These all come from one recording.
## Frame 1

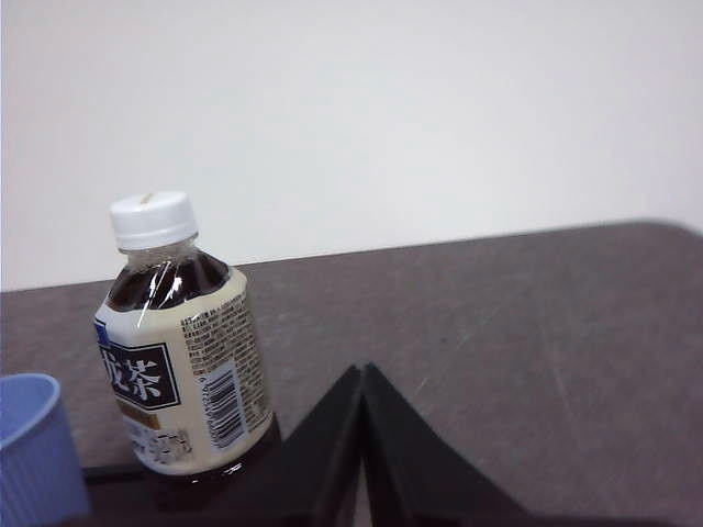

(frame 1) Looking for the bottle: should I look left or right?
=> Left
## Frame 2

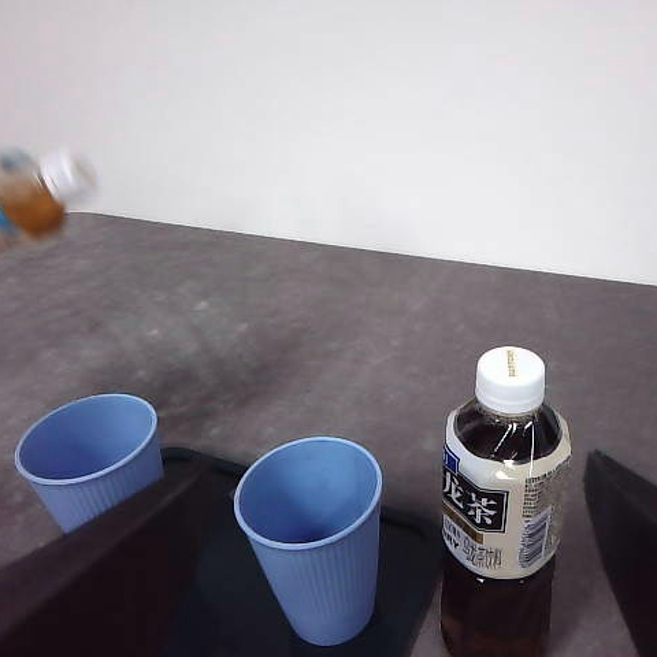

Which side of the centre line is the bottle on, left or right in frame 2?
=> Right
